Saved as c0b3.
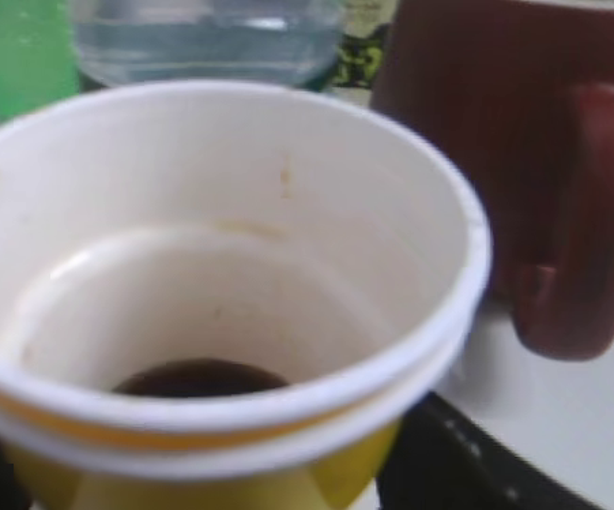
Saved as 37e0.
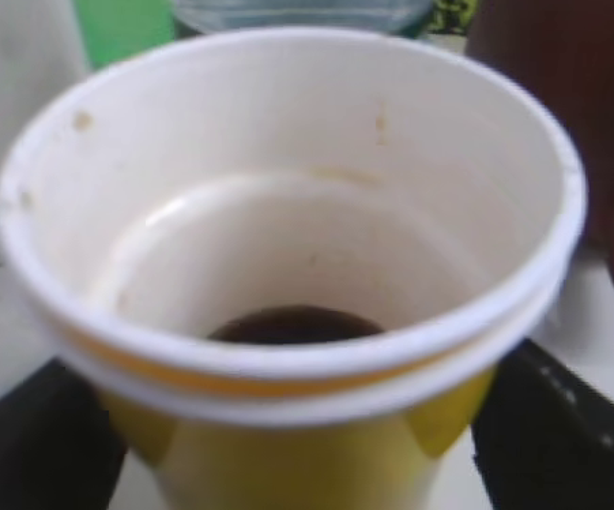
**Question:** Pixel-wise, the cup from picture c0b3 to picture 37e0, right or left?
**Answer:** right

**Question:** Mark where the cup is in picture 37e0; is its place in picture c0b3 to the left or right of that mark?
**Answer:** left

